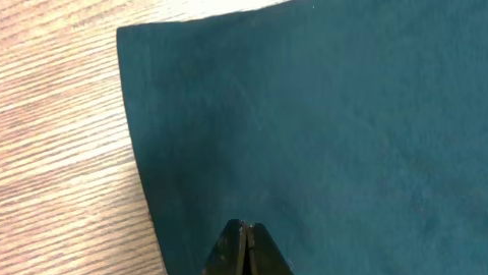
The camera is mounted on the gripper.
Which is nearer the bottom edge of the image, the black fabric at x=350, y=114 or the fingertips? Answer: the fingertips
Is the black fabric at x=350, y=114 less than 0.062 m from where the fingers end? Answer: no
